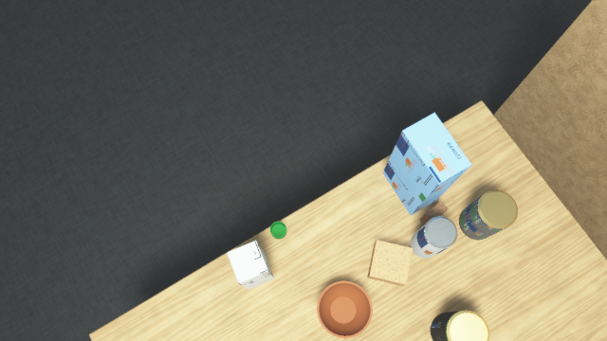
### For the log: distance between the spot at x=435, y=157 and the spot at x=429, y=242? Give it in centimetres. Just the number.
15

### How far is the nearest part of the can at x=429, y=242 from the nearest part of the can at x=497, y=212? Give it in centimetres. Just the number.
5

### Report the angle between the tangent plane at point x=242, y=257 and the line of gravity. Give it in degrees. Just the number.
90

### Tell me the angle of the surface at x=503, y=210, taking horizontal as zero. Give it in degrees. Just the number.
0

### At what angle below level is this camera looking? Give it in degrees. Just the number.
73

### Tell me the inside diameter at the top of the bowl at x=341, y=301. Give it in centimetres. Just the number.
9

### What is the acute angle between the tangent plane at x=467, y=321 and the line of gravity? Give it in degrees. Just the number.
90

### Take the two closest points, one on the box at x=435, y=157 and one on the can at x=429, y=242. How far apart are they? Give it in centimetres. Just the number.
3

